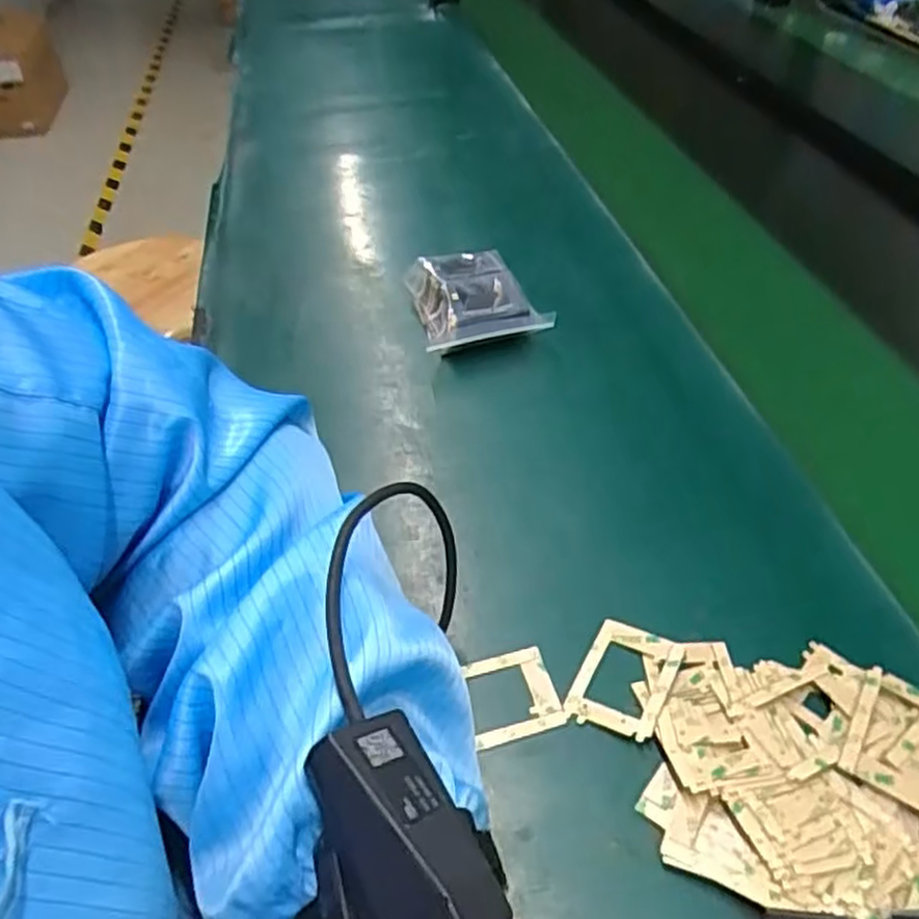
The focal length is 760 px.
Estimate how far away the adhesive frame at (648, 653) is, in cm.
34.4
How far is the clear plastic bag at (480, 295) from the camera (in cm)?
56.4
